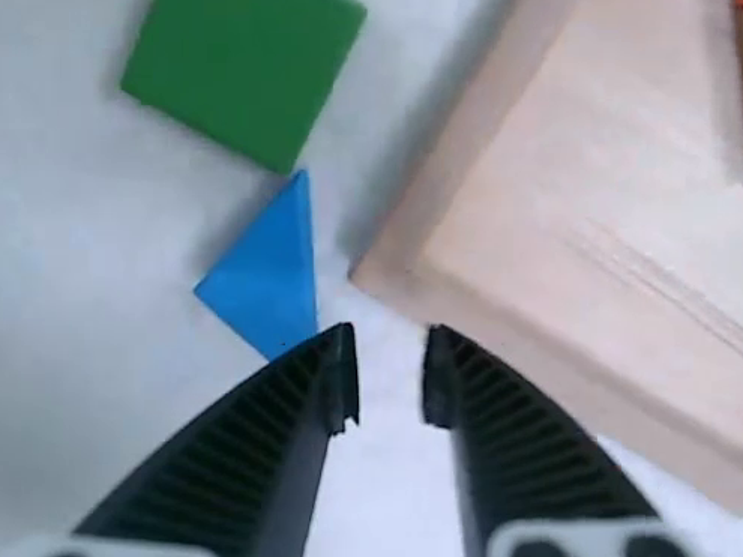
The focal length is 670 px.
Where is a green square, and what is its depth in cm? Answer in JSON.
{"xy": [242, 47], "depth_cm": 12.9}
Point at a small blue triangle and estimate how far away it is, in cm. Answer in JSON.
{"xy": [258, 287], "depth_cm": 14.3}
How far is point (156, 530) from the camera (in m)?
0.08
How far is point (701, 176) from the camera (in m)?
0.15
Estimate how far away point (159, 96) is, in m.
0.13
